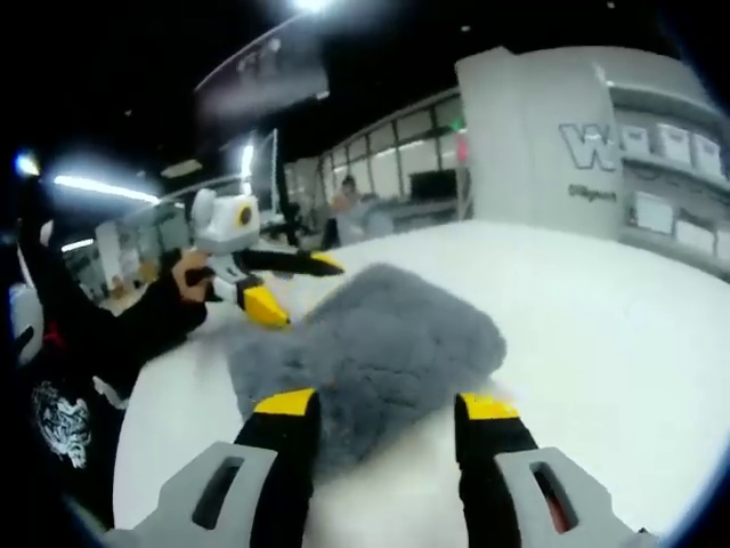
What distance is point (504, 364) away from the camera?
19.3 cm

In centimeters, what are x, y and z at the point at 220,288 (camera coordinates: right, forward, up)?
(-17.7, 22.7, -0.3)

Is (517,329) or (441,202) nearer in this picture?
(517,329)

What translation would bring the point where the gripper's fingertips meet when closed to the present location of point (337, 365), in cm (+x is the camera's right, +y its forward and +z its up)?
(-3.5, -0.1, 1.1)

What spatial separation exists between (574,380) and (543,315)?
11.4cm

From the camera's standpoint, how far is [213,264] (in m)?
0.237

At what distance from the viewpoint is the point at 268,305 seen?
219mm

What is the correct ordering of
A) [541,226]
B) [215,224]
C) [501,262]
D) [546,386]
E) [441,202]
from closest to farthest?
[546,386] → [215,224] → [501,262] → [541,226] → [441,202]

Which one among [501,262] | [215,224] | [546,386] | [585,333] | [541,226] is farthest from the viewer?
[541,226]

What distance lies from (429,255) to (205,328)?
48.0cm

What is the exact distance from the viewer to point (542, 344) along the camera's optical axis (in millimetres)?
204

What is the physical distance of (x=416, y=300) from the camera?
0.183 m

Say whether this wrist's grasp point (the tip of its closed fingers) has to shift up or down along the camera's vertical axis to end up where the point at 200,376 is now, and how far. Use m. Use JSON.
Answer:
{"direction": "down", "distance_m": 0.056}

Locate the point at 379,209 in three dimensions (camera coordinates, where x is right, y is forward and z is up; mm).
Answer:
(-10, 2451, 794)

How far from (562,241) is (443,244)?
0.350 m

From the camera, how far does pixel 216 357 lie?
0.256m

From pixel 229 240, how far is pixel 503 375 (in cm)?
32.2

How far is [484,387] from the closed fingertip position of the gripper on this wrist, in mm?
93

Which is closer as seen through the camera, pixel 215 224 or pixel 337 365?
pixel 337 365

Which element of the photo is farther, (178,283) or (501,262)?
(501,262)

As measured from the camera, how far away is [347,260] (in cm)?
58.2

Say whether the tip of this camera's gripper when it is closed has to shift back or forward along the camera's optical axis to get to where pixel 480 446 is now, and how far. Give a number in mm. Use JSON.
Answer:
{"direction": "back", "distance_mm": 62}

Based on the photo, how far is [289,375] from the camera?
5.05 inches

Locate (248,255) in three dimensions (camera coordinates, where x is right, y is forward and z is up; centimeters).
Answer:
(-17.1, 27.9, 3.9)

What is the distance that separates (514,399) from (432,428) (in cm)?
7.1

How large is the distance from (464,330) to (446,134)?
164.91 inches

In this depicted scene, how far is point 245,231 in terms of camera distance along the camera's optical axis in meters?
0.260
